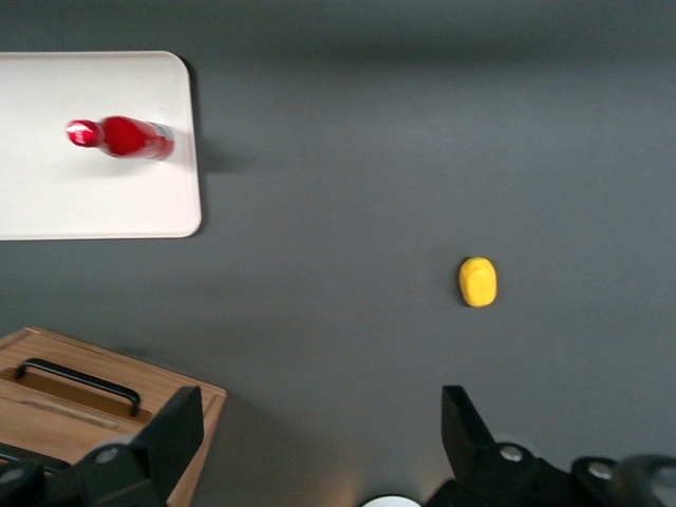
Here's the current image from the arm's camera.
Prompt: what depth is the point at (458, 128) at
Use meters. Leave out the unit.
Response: 0.604

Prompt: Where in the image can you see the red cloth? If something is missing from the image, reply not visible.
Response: not visible

